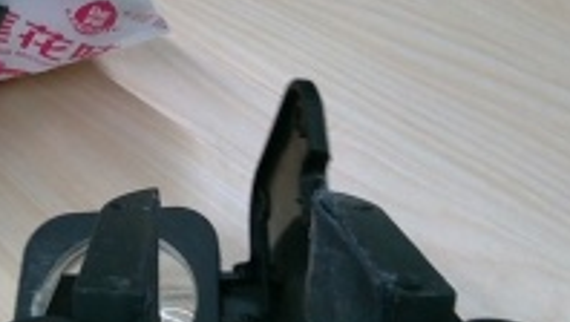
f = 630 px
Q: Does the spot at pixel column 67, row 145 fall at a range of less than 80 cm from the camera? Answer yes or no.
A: Yes.
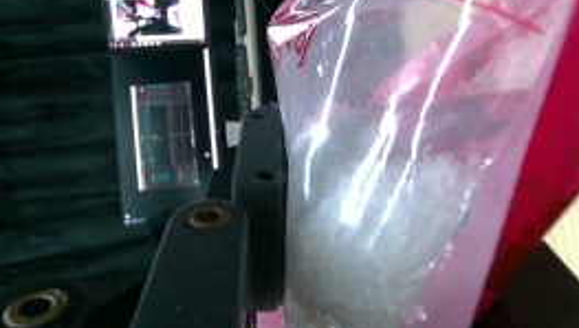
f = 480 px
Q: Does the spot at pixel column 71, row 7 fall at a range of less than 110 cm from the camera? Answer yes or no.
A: No.
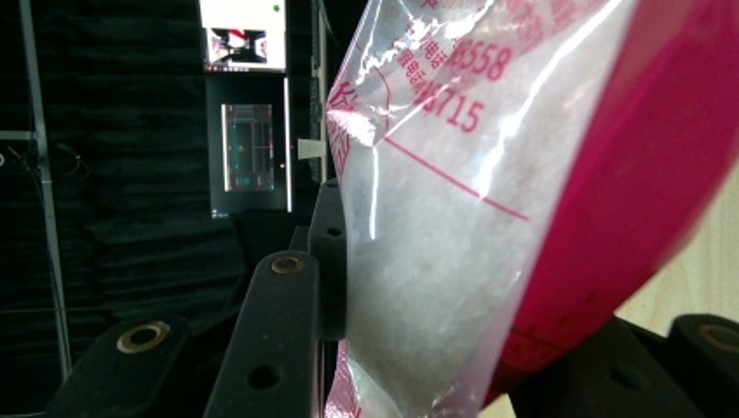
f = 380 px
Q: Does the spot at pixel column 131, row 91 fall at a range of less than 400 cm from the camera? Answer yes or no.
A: Yes.
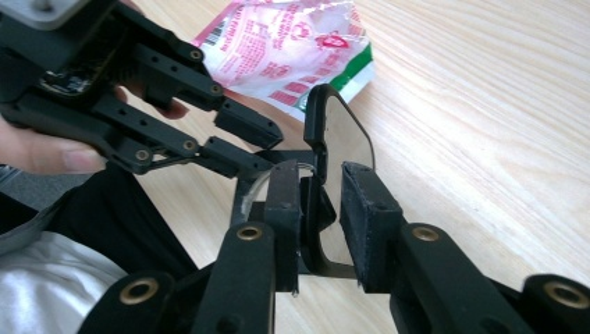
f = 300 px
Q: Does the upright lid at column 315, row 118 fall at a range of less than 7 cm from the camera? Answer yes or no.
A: No.
